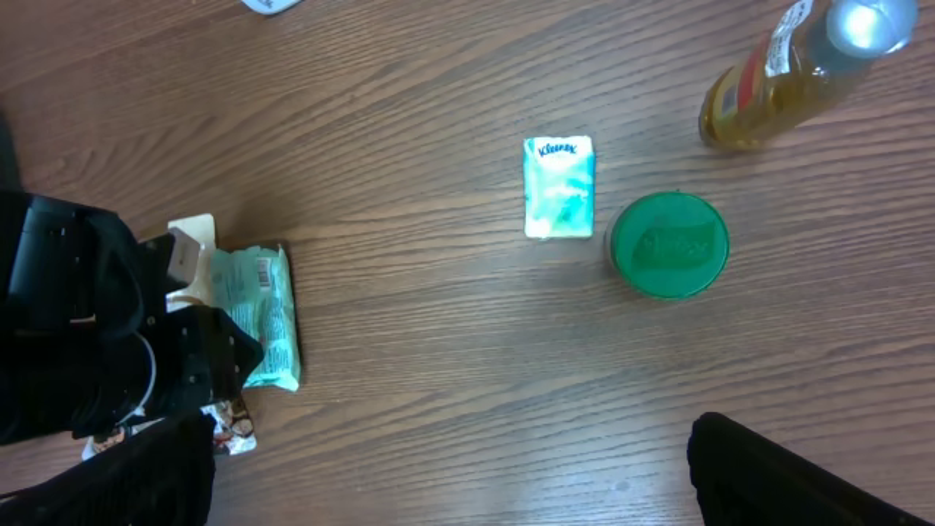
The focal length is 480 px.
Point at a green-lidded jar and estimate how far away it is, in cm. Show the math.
Location: (668, 244)
Edge pixels: (607, 245), (728, 245)
Apparent size = 728 - 607 = 121 px
True size ~ 6.9 cm
Depth = focal length * true size / apparent size = 480 * 6.9 / 121 = 27.4 cm
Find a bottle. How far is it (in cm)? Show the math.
Location: (767, 81)
Edge pixels: (774, 29), (836, 101)
Apparent size = sqrt((836 - 774)**2 + (101 - 29)**2) = 95 px
True size ~ 4.7 cm
Depth = focal length * true size / apparent size = 480 * 4.7 / 95 = 23.7 cm
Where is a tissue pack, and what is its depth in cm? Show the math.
Location: (560, 186)
Edge pixels: (559, 138), (559, 238)
Apparent size = 238 - 138 = 100 px
True size ~ 7.4 cm
Depth = focal length * true size / apparent size = 480 * 7.4 / 100 = 35.5 cm
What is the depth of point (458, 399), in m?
0.407
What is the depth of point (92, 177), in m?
0.476
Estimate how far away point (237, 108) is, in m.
0.436
